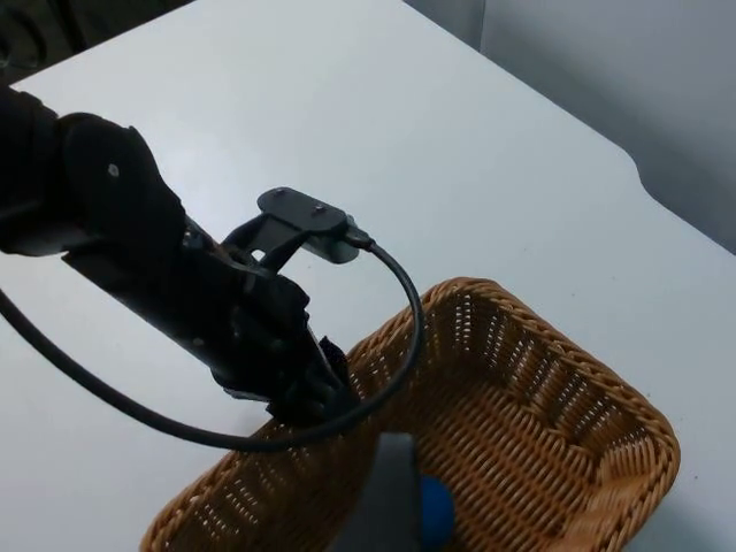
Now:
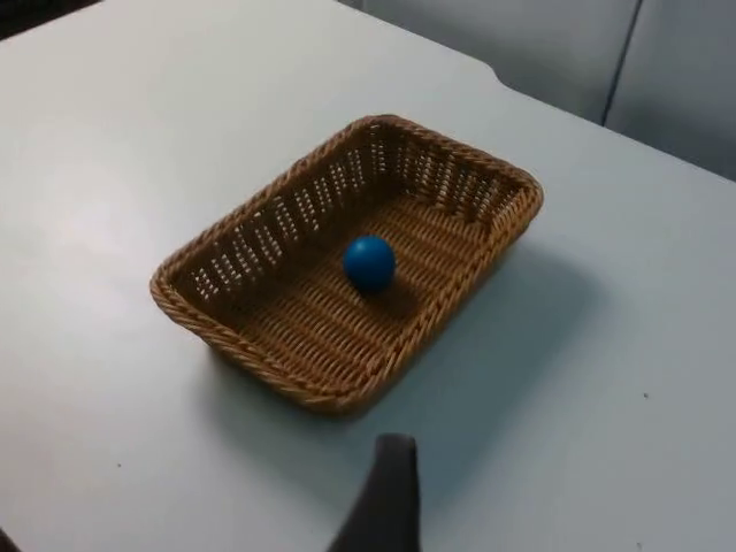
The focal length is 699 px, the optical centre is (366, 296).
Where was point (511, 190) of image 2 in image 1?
[635, 430]
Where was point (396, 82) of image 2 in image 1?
[507, 175]
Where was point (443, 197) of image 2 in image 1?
[541, 398]
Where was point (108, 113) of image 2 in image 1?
hidden
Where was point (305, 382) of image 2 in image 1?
out of view
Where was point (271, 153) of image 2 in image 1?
[336, 280]
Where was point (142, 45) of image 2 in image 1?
[209, 90]
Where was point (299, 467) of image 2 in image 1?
out of view
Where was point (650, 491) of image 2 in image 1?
out of view
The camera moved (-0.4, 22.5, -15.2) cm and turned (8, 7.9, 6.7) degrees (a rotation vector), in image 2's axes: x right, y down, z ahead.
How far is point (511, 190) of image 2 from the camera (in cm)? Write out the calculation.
Same point in image 1: (635, 430)
Lens distortion: small
Corrected for the turn = (635, 430) rotated by (-8, -7.9, -6.7) degrees = (555, 499)
Parallax in y = 499 - 190 = 309 px
Pixels from centre = 499 - 296 = 203 px
Depth = (focal length × move down - pixels from centre × move ahead) / parallax = (699 × 22.5 - 203 × (-15.2)) / 309 = (15727.5 - (-3085.6)) / 309 = 18813.1 / 309 = 60.9 cm
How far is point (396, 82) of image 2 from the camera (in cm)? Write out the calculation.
Same point in image 1: (507, 175)
Lens distortion: small
Corrected for the turn = (507, 175) rotated by (-8, -7.9, -6.7) degrees = (399, 265)
Parallax in y = 265 - 82 = 183 px
Pixels from centre = 265 - 296 = -31 px
Depth = (focal length × move down - pixels from centre × move ahead) / parallax = (699 × 22.5 - (-31) × (-15.2)) / 183 = (15727.5 - 471.2) / 183 = 15256.3 / 183 = 83.4 cm
